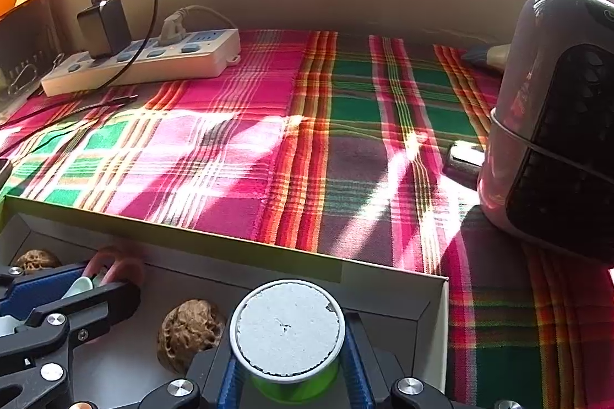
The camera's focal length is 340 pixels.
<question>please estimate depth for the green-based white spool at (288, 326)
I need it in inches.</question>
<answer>The depth is 3.8 in.</answer>
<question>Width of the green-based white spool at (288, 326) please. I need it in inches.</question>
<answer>The green-based white spool at (288, 326): about 1.3 in.</answer>
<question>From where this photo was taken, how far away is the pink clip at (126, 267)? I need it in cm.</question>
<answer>About 13.6 cm.</answer>
